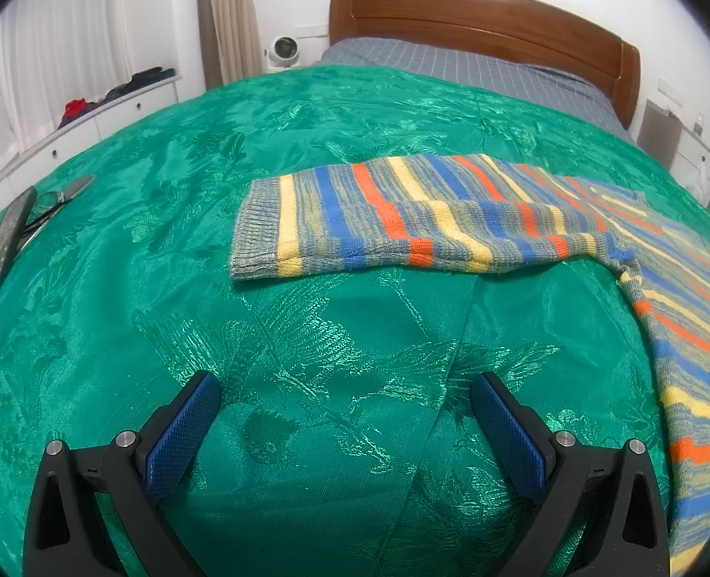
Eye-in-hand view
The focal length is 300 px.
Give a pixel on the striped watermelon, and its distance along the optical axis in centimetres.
No striped watermelon in view, so I can't say.
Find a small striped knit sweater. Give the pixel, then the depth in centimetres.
(445, 220), 14.0 cm
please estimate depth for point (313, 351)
approx. 10.1 cm
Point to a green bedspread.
(339, 346)
